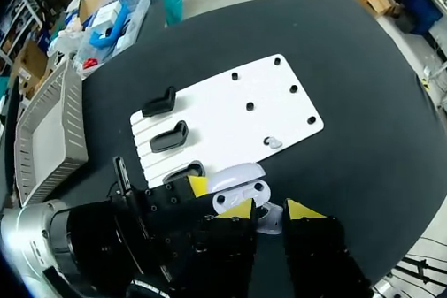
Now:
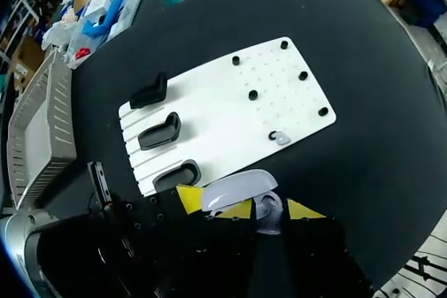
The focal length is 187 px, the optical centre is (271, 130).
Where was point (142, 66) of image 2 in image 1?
[151, 79]
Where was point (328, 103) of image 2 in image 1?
[316, 112]
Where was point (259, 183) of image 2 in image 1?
[254, 170]
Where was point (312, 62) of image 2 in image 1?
[303, 76]
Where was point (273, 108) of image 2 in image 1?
[268, 117]
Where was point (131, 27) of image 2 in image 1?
[138, 42]
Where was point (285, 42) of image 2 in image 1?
[278, 59]
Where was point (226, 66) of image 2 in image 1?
[226, 81]
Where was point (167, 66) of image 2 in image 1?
[174, 80]
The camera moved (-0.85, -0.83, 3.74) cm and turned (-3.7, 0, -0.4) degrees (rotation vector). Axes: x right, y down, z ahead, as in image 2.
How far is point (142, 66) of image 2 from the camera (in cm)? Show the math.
In image 1: (151, 79)
Lens distortion: too large to triangulate
Estimated depth ~ 24.4 cm
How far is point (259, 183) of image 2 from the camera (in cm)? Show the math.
In image 1: (254, 170)
Lens distortion: small
Without the rotation = (254, 170) rotated by (3.7, 0, 0.4) degrees = (254, 157)
Disparity in y = 157 - 183 = -26 px
Pixels from centre = 157 - 130 = 27 px
Depth = (focal length * move down - pixels from centre * move ahead) / disparity = (187 * (-0.83) - 27 * 3.74) / (-26) = (-155.21 - 100.98) / (-26) = -256.19 / (-26) = 9.9 cm
